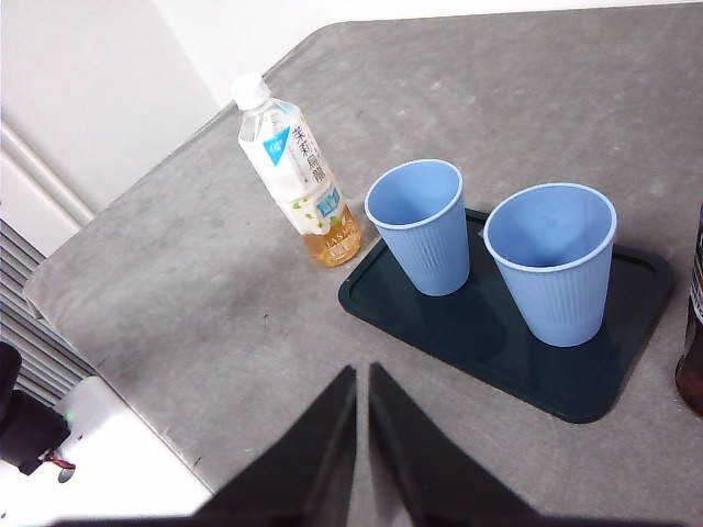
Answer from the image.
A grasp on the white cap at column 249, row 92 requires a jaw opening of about 3 centimeters.
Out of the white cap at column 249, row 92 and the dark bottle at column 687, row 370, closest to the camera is the dark bottle.
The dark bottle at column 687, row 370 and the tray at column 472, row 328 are 16 centimeters apart.
